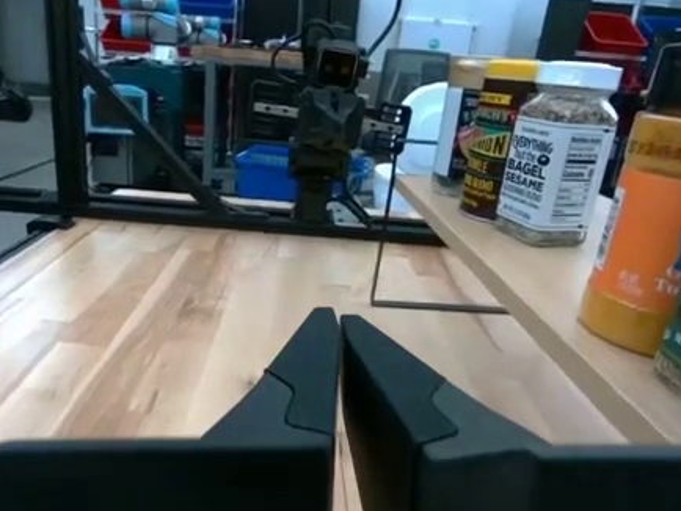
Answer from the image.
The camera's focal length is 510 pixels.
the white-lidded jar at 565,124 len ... 11 centimetres
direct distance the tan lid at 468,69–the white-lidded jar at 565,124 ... 12 centimetres
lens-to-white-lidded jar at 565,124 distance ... 29 centimetres
